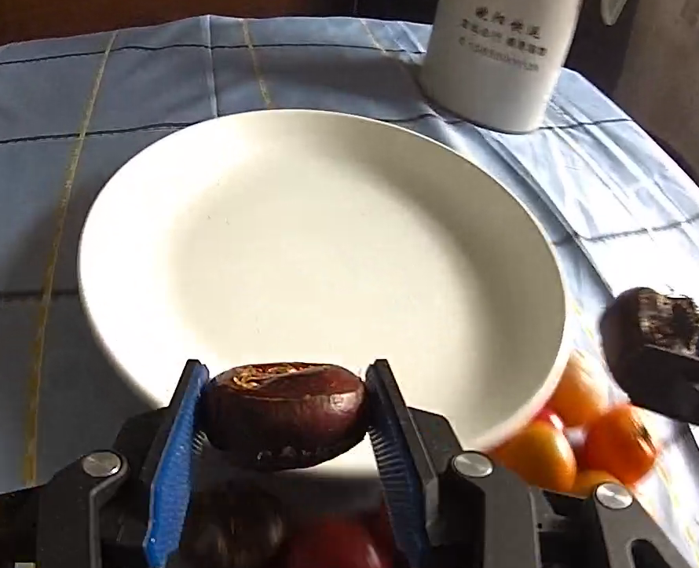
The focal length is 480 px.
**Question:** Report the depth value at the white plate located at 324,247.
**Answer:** The camera is 278 mm from the white plate located at 324,247.

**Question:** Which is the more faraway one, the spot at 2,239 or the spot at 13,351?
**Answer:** The spot at 2,239 is deeper.

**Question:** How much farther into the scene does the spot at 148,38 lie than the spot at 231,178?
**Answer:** Roughly 153 mm.

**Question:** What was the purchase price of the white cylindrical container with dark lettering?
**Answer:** The photo cannot show its price.

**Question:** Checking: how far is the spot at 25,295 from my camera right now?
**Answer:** 218 mm, roughly.

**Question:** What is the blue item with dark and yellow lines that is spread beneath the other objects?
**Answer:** A tablecloth.

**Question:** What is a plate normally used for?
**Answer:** It is normally used for holding or serving food.

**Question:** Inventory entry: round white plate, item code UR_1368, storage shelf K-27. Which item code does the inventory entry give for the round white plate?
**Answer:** UR_1368.

